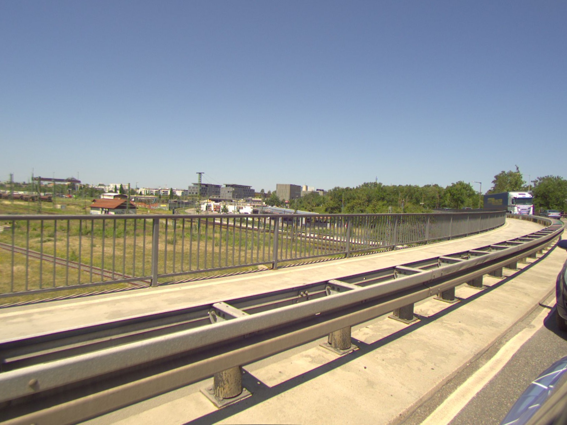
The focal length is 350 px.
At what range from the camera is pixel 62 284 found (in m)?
33.7

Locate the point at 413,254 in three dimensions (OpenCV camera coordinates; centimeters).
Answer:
(326, 102, 911)

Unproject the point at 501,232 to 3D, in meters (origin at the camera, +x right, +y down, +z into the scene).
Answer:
(10.55, 0.93, 17.87)

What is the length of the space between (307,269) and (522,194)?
35170 millimetres

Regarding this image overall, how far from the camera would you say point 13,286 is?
32194 millimetres

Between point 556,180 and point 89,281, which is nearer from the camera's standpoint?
point 89,281

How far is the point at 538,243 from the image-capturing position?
28.4ft

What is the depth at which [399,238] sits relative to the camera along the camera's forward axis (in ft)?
33.3

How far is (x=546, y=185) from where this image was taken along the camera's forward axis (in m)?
79.2

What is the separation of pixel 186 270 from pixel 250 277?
8318mm

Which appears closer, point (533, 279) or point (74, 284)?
point (533, 279)

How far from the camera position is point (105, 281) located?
3623cm

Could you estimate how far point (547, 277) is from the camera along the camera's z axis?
752 cm

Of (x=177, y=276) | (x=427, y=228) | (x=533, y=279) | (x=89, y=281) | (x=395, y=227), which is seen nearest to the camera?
(x=533, y=279)

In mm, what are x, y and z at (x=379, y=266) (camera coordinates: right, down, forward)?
(1934, 1051, 7323)

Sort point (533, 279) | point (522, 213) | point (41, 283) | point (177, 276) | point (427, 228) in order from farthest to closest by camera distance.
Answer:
1. point (522, 213)
2. point (177, 276)
3. point (41, 283)
4. point (427, 228)
5. point (533, 279)

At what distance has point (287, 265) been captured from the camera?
50.3 m

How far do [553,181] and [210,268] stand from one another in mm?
74398

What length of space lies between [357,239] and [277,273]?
36.4m

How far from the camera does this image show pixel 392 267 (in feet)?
24.1

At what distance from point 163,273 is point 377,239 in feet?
120

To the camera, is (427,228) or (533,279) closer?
(533,279)

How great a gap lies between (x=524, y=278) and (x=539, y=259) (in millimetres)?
3091
